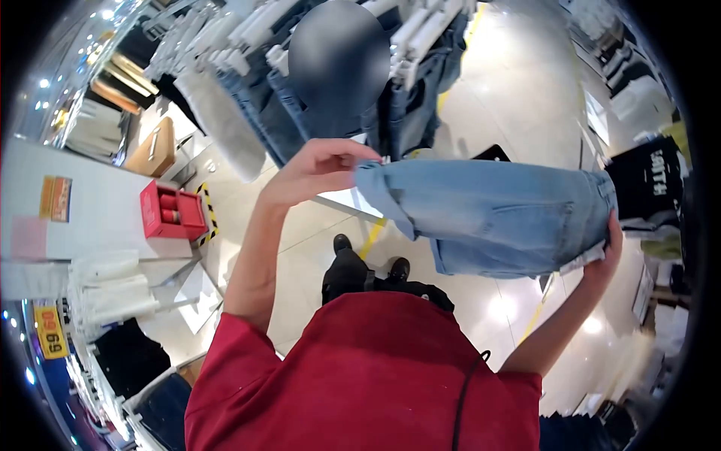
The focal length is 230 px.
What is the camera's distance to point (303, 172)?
0.248 meters

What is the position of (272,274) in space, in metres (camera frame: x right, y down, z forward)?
(-0.115, 0.067, 0.333)

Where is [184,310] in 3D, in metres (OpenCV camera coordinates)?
(-1.552, 0.765, 1.692)

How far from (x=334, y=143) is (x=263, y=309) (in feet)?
0.836

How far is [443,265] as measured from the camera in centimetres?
54.5

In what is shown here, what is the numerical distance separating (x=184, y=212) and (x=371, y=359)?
1819mm

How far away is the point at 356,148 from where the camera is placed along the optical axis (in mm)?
240

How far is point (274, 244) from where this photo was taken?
31.6 centimetres

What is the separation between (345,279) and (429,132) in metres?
0.487

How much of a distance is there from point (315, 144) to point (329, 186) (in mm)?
51

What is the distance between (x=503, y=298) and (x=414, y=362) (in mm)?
1457

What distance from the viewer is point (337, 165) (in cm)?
28.2

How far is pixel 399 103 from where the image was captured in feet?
0.868

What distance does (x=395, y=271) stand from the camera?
1374mm

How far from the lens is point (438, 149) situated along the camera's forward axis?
1401 mm

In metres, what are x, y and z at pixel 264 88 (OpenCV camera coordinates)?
(-0.153, -0.262, 0.347)

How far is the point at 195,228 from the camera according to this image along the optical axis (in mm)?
1592
